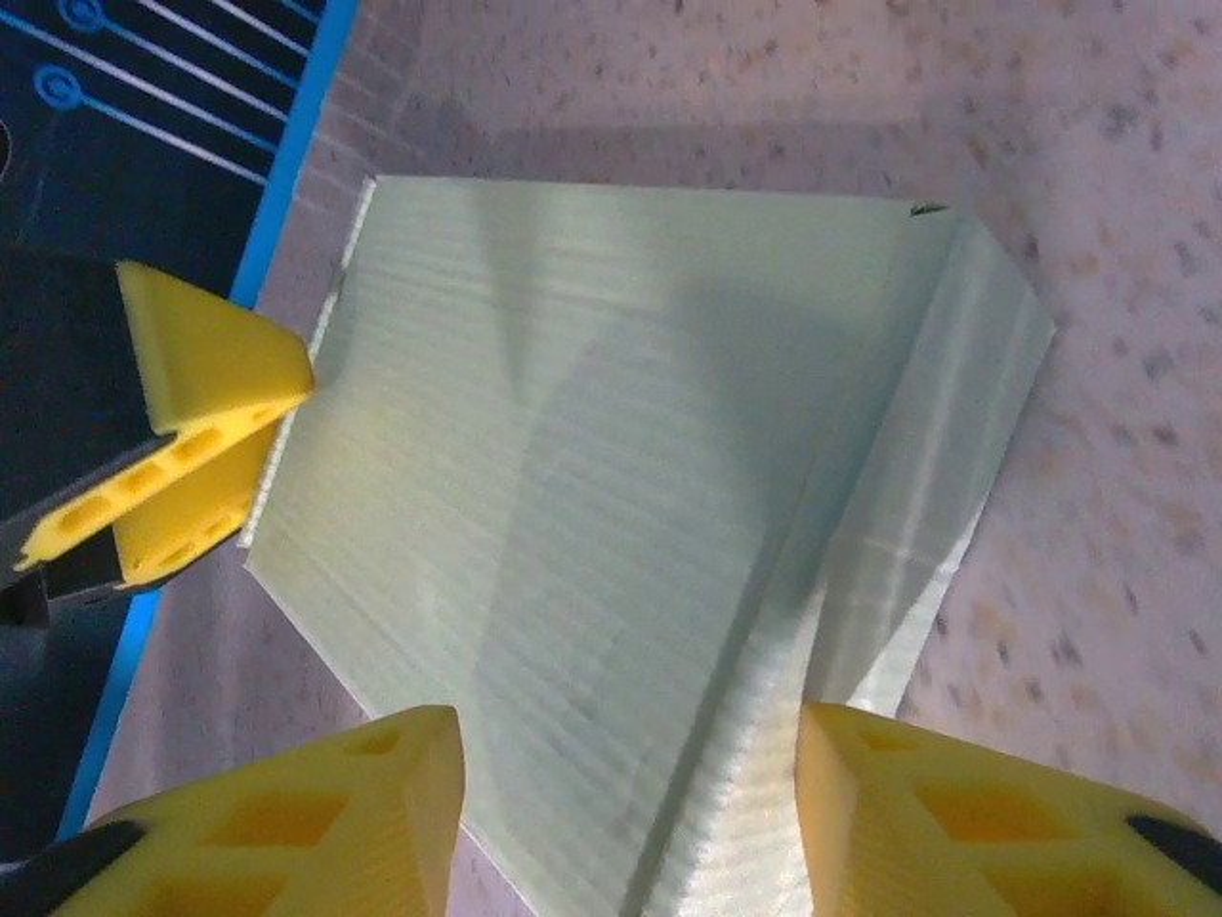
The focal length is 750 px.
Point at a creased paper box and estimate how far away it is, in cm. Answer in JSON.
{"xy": [631, 447], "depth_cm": 10.7}
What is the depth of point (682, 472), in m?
0.100
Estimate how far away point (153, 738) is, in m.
0.341
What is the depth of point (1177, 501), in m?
0.095
